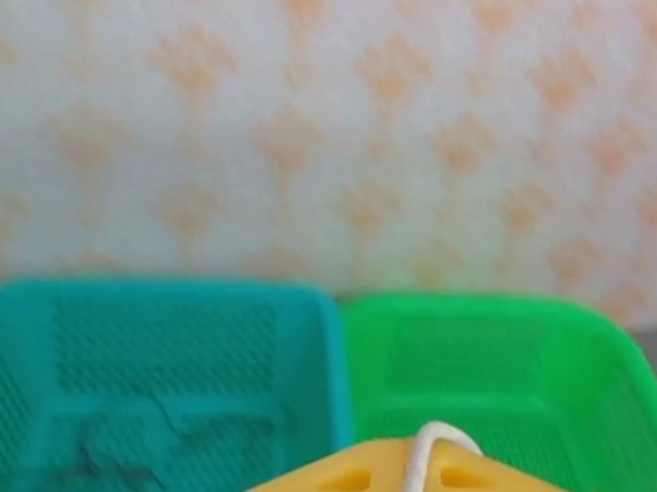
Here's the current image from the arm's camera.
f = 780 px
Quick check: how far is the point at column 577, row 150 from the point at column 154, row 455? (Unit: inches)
16.5 in.

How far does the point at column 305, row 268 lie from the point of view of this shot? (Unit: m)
0.665 m.

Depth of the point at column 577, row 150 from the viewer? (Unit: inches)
25.2 in.

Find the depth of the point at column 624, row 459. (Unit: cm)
60.0 cm.

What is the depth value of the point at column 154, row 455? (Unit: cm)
61.2 cm.

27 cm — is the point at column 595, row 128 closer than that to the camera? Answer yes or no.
No.

